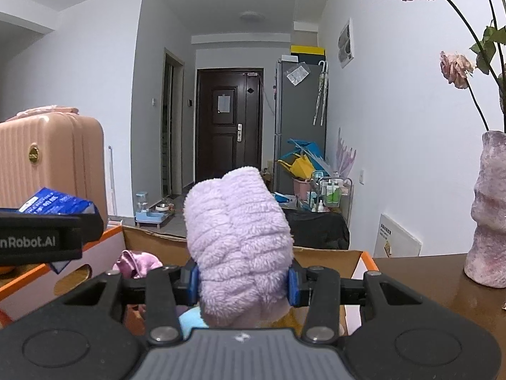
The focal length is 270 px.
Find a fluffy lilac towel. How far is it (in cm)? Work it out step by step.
Location: (239, 240)
Edge pixels: (193, 258), (291, 238)
Apparent span = sqrt((291 - 193)^2 + (258 - 238)^2) = 100 px
True span: about 4.5 cm
Depth = focal length * true span / apparent span = 270 * 4.5 / 100 = 12.2 cm
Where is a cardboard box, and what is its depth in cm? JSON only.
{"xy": [31, 290], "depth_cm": 18.3}
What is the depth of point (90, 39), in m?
2.225
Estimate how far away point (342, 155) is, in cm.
204.8
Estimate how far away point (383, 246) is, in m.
1.158
